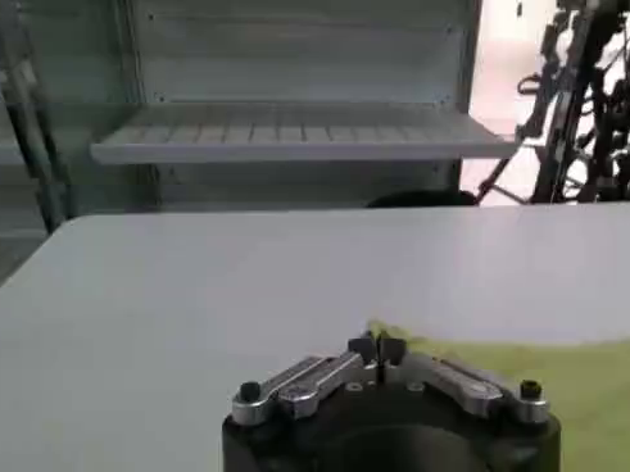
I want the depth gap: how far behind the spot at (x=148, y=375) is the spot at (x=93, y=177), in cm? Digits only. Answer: 64.2
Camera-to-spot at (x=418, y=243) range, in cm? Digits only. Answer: 39.2
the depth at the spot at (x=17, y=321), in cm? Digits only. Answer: 29.8
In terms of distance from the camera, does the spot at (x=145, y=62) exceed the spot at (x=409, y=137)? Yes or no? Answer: yes
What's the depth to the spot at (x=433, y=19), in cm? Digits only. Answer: 114.0
